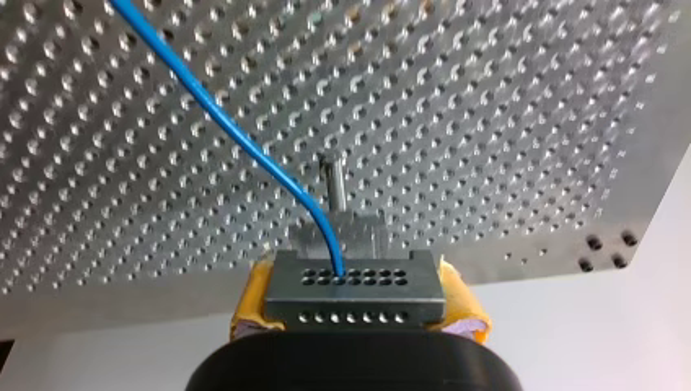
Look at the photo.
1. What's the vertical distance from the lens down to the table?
The lens's height over the table is 10 in.
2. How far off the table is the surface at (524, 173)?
Relative to the table, the height of the surface at (524, 173) is 0 in.
